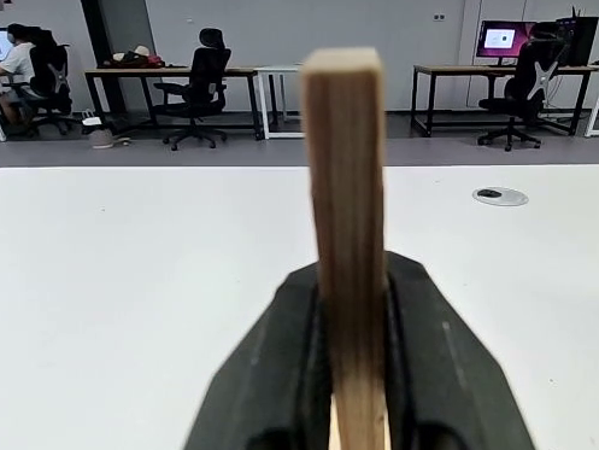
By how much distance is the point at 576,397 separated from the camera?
0.520 feet

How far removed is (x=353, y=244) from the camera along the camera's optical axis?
6.4 cm

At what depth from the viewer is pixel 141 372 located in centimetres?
19.5

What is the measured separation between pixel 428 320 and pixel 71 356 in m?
0.215

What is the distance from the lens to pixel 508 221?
331 millimetres

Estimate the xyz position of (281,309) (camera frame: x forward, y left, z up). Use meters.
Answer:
(0.069, 0.003, -0.016)

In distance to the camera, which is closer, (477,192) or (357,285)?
(357,285)

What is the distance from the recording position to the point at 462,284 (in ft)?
0.802

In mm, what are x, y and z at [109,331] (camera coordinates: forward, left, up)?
(225, 112, -64)

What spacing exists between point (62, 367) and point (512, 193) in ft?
1.375

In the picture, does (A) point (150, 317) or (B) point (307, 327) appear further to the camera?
(A) point (150, 317)

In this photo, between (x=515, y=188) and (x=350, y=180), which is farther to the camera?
(x=515, y=188)

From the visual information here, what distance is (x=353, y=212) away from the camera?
6.3 cm

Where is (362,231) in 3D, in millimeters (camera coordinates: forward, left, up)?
(64, -11, -1)

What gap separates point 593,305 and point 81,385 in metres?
0.301

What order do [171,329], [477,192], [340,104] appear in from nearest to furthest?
[340,104]
[171,329]
[477,192]

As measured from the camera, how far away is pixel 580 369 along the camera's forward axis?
0.565 feet

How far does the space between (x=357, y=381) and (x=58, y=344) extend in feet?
0.688

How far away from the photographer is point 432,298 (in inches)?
2.66

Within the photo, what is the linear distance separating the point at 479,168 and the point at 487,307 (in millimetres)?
296

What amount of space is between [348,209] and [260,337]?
27 millimetres

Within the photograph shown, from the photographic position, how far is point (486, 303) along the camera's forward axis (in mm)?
225

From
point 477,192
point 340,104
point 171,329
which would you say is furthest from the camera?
point 477,192
